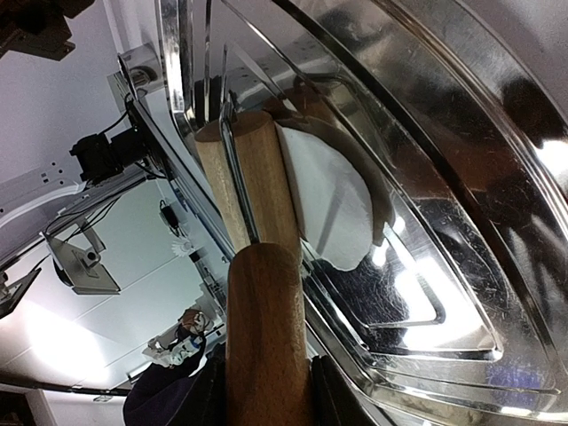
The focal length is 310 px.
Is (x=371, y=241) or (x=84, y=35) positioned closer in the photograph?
(x=371, y=241)

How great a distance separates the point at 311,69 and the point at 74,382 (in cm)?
322.8

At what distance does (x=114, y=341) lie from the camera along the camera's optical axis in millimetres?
2050

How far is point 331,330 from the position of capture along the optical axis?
9.81 inches

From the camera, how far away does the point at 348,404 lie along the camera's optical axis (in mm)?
65

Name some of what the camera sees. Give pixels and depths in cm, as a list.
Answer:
- flat white dough sheet [330,206]: 13.9 cm

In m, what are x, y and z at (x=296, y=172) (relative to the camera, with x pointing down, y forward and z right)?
(-0.020, 0.151, 0.010)

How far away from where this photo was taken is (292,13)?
0.310 ft

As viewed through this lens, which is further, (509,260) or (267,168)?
(267,168)

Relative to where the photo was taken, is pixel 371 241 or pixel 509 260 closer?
pixel 509 260

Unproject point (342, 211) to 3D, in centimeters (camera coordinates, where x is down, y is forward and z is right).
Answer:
(-0.1, 13.3, 2.9)

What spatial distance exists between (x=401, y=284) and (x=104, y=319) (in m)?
2.228

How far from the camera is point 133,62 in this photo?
0.273m

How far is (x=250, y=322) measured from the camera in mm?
86

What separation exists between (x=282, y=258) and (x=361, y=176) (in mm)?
44

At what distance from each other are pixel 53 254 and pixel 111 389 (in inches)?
116.54

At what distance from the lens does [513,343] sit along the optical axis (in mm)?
81

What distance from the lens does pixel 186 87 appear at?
0.767 ft
